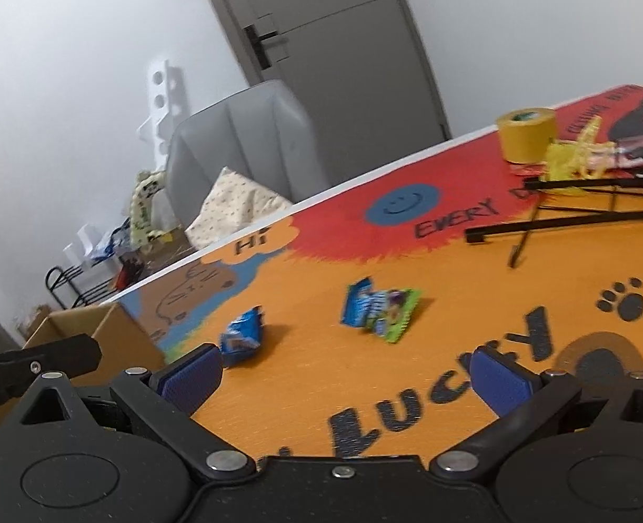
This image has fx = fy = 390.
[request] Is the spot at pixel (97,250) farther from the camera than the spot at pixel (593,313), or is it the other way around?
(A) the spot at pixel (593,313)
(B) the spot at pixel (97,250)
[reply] B
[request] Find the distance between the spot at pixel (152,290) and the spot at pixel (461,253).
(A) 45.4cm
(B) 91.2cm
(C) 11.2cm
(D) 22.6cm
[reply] A
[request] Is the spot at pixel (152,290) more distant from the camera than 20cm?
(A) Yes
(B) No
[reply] A
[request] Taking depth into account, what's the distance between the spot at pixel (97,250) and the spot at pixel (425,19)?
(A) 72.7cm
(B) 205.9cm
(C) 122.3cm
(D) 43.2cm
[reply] B
